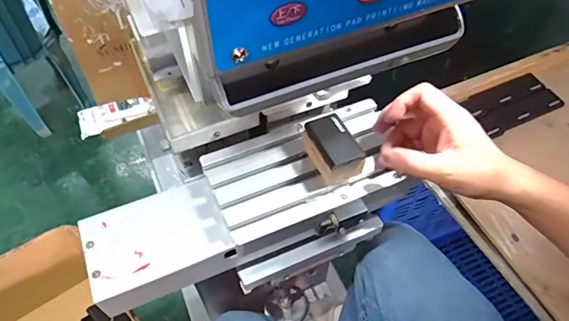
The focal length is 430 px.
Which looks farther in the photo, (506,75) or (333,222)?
(506,75)

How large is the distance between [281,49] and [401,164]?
0.827ft

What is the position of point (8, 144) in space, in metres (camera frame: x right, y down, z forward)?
(-1.056, -0.061, 1.626)

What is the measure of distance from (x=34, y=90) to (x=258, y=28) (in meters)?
1.89

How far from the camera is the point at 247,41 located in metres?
0.23

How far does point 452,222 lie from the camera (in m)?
0.66

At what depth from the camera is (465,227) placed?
63.6 cm

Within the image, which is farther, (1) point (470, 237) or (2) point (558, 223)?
(1) point (470, 237)

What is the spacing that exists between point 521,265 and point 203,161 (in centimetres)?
46.1

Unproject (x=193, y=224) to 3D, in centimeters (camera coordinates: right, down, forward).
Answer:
(-10.5, 7.4, 48.3)

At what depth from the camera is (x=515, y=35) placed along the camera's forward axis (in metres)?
1.38

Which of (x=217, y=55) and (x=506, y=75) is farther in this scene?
(x=506, y=75)

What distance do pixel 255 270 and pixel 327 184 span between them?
0.458 ft

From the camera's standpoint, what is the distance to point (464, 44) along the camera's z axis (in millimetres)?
1341

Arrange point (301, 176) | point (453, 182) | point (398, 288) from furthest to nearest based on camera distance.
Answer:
point (398, 288)
point (301, 176)
point (453, 182)

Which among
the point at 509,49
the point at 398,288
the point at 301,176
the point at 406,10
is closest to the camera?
the point at 406,10

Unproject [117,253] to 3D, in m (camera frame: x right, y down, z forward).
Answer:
(-0.183, 0.102, 0.462)

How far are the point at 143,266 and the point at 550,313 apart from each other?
0.52m

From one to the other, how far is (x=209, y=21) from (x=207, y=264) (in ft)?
1.07

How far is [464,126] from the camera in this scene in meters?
0.43

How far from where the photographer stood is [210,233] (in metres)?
0.48

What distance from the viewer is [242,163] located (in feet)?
1.69

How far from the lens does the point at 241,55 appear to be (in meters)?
0.23
